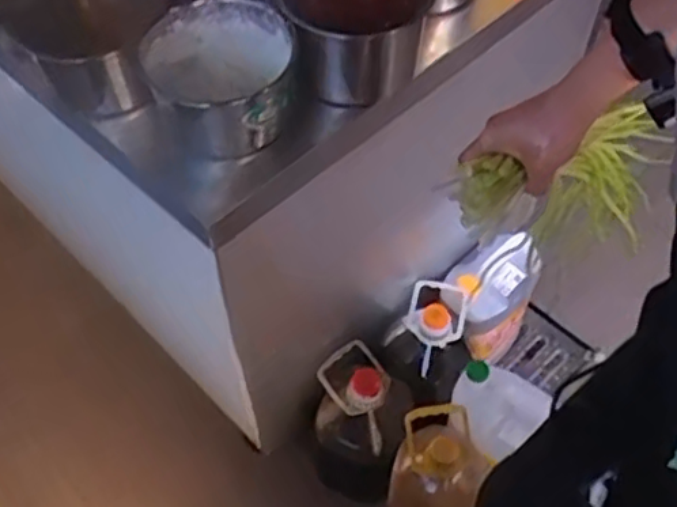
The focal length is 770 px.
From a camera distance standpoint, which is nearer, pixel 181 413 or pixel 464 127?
pixel 464 127

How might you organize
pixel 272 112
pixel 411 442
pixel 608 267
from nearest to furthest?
pixel 272 112 < pixel 411 442 < pixel 608 267

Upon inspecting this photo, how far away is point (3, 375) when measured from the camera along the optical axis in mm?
1555

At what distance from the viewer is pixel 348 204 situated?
4.213 ft

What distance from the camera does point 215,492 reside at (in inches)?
57.41

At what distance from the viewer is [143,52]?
824 mm

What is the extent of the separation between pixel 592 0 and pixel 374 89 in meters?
0.657

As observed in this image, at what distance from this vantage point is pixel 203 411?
1.553 metres

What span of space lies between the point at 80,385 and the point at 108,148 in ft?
2.678

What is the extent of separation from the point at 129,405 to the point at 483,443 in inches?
28.83

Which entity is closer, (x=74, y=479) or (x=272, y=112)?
(x=272, y=112)

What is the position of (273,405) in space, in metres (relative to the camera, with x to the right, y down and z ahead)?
(-0.108, 0.255, 1.276)

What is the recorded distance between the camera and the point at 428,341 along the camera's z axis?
1295 mm

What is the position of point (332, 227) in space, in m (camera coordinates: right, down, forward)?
(-0.010, -0.043, 1.273)

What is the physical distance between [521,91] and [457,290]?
1.223 ft

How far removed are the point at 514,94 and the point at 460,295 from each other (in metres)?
0.374

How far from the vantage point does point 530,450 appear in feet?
2.513

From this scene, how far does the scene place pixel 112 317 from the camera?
63.64 inches

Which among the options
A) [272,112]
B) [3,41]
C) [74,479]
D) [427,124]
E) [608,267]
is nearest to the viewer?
[272,112]

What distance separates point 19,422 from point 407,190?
0.903 m

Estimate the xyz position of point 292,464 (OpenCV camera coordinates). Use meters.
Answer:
(-0.089, 0.411, 1.488)

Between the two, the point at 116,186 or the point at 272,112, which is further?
the point at 116,186

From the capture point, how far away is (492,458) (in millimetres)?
1230
